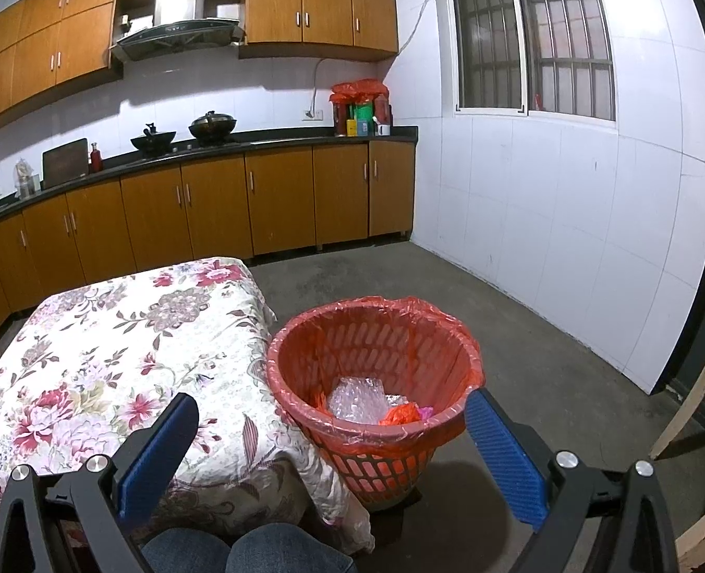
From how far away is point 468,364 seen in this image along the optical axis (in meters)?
0.401

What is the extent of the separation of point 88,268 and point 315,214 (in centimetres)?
151.8

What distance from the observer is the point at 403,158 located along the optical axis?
2.112m

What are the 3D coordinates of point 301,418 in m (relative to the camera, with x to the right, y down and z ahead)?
(-0.051, 0.136, 0.310)

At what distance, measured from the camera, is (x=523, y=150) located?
1337mm

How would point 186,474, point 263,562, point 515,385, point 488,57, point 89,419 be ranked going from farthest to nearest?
1. point 488,57
2. point 515,385
3. point 89,419
4. point 186,474
5. point 263,562

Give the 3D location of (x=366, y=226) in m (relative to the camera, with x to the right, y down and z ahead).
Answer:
(0.098, -0.421, 2.218)

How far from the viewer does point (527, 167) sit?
52.88 inches

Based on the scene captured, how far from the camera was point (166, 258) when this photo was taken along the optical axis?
1711mm

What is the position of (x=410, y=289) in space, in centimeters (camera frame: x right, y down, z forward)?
(30.9, 1.3, 171.0)

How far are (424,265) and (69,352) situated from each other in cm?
189.2

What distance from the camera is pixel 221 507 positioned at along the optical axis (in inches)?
10.42

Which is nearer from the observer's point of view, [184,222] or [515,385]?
[515,385]

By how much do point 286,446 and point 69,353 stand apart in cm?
42.0

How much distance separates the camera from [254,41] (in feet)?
5.063

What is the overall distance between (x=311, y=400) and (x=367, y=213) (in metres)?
1.841

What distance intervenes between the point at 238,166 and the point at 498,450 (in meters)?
1.915

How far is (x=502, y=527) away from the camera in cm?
52.6

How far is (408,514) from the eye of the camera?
589 mm

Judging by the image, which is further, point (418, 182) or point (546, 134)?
point (418, 182)

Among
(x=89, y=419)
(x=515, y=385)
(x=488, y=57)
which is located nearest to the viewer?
(x=89, y=419)

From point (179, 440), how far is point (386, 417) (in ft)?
1.384
